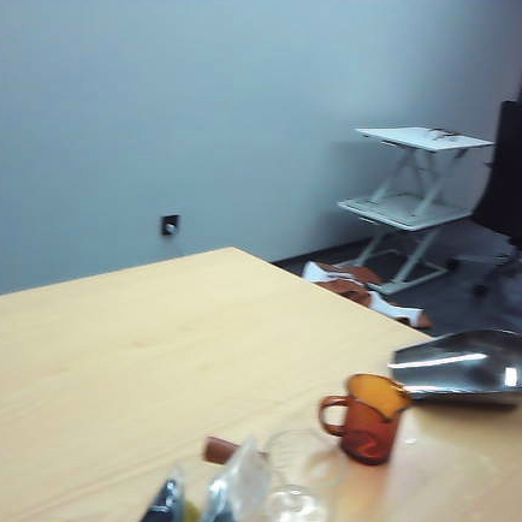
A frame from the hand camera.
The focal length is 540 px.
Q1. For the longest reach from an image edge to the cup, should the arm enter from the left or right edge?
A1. left

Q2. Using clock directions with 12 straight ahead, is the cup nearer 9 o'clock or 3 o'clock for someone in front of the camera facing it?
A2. 9 o'clock

